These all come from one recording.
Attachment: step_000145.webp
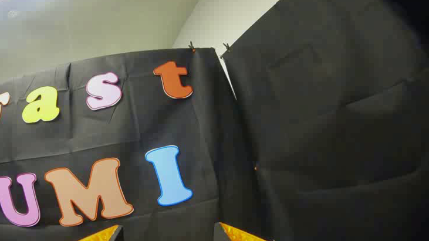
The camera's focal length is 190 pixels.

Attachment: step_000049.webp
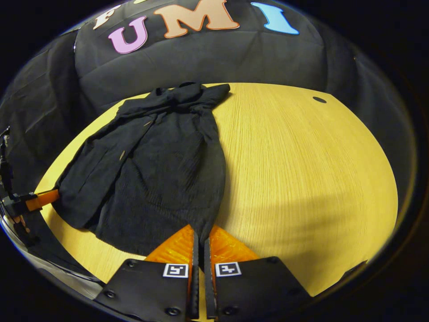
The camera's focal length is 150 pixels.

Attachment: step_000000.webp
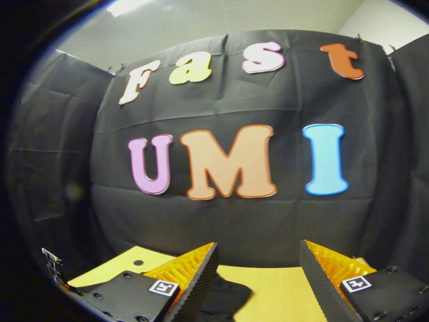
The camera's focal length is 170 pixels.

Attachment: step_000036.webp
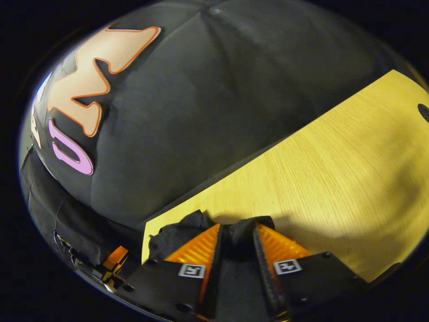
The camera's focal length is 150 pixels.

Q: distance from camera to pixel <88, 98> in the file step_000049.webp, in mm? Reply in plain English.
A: Maybe 714 millimeters.
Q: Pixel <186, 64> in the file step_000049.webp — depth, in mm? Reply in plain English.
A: 559 millimeters, roughly.
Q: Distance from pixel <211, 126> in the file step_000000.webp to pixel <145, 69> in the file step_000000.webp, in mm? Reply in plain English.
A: I get 665 millimeters.
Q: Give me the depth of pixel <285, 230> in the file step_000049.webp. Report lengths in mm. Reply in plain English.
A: Roughly 143 millimeters.
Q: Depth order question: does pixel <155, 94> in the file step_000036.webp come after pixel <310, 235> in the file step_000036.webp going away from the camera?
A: Yes
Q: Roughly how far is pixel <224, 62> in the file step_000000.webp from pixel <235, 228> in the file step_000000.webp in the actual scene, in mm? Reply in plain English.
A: About 835 millimeters apart.
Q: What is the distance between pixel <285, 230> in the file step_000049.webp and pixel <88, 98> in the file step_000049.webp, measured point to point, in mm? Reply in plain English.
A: I get 1354 millimeters.
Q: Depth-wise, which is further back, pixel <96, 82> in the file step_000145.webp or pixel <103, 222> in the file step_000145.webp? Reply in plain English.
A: That's pixel <96, 82> in the file step_000145.webp.
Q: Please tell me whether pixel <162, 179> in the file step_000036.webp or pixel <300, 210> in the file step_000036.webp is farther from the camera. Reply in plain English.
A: pixel <162, 179> in the file step_000036.webp
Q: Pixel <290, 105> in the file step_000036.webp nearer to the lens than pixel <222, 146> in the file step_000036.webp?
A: Yes
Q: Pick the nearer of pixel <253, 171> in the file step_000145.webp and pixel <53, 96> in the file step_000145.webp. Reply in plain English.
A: It's pixel <53, 96> in the file step_000145.webp.
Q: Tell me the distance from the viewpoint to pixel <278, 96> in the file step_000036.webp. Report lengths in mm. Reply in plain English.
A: 246 millimeters.
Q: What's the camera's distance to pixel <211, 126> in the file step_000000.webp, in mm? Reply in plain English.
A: 686 millimeters or so.
